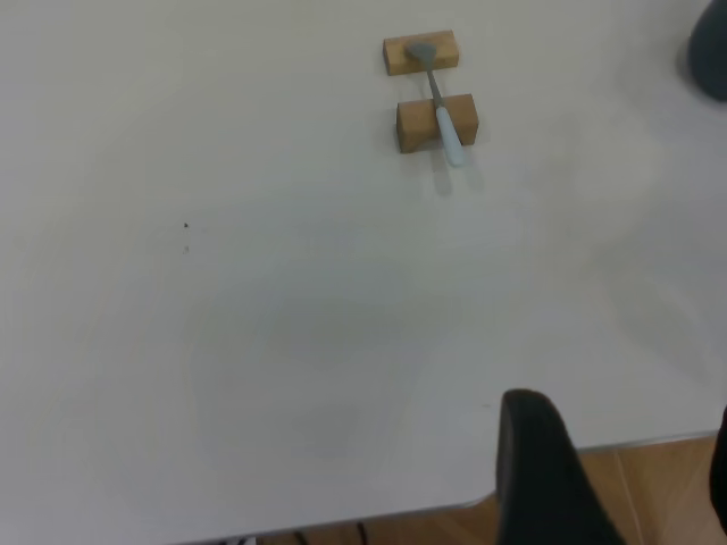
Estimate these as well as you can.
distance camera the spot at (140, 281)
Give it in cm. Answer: Roughly 51.5 cm
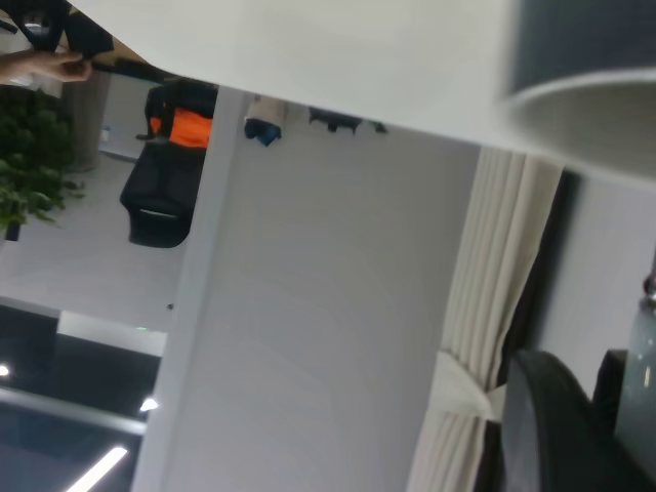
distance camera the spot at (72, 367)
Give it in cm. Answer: Roughly 446.5 cm
